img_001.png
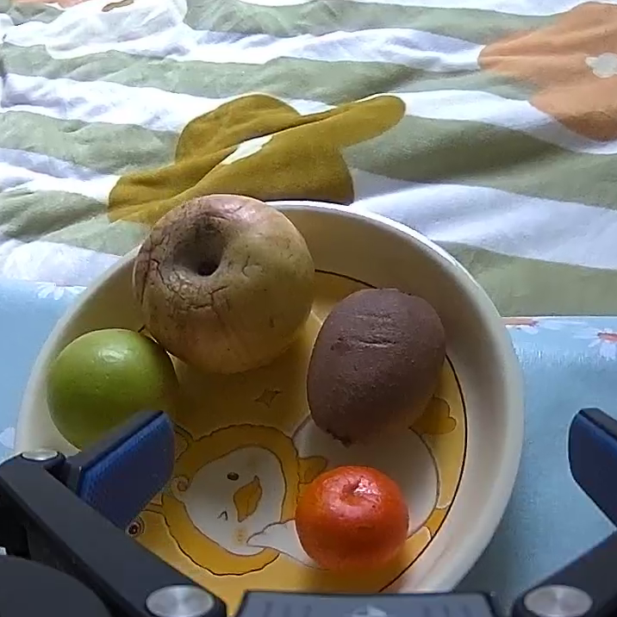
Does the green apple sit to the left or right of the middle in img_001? left
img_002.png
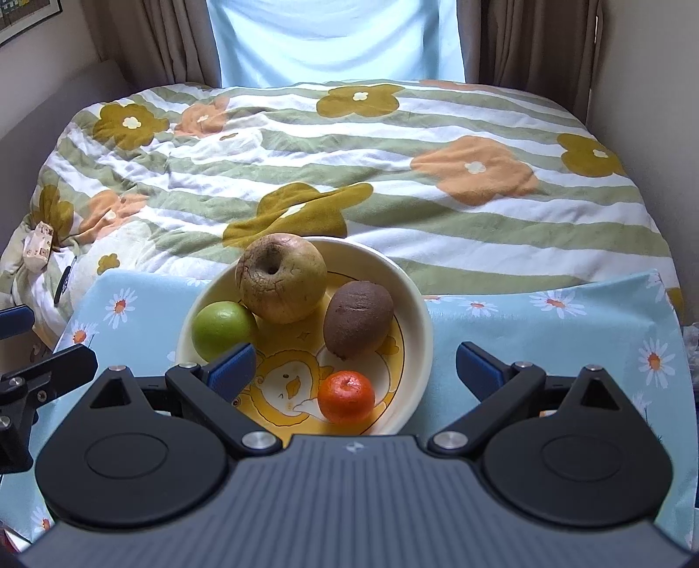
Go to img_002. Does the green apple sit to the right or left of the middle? left
